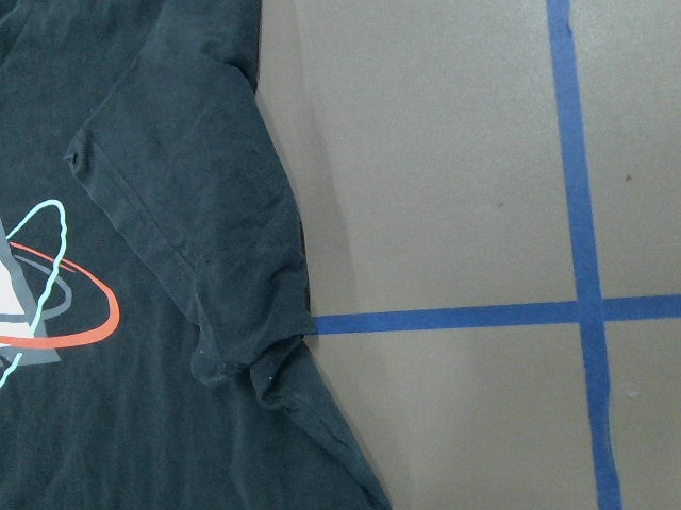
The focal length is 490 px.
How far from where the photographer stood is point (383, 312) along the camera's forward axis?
0.25 m

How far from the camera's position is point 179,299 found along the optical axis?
0.28 metres

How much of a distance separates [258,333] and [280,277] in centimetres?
2.9

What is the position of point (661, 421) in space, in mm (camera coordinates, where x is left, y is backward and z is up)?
(-135, -207, -71)

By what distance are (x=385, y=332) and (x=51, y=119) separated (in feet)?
0.85

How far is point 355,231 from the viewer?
0.25 metres

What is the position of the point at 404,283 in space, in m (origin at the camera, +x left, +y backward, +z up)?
(-0.031, -0.245, -0.015)

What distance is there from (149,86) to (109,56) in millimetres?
45

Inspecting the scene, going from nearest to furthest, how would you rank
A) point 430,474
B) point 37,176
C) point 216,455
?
point 430,474 → point 216,455 → point 37,176

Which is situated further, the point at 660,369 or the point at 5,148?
the point at 5,148

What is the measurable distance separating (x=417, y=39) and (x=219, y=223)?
0.14 meters

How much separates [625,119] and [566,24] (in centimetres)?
5.2

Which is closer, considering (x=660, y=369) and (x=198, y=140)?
(x=660, y=369)

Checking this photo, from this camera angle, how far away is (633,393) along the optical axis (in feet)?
0.69

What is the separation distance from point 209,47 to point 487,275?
0.19 m

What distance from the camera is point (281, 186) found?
9.96 inches

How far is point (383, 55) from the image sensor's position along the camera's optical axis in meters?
0.25

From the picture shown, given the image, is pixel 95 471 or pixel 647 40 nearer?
pixel 647 40

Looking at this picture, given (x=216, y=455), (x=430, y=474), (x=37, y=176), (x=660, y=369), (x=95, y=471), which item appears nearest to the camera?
(x=660, y=369)

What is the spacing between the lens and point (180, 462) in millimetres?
277

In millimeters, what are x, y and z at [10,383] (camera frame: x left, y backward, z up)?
(220, -325, -86)

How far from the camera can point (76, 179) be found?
314 mm

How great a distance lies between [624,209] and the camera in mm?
215
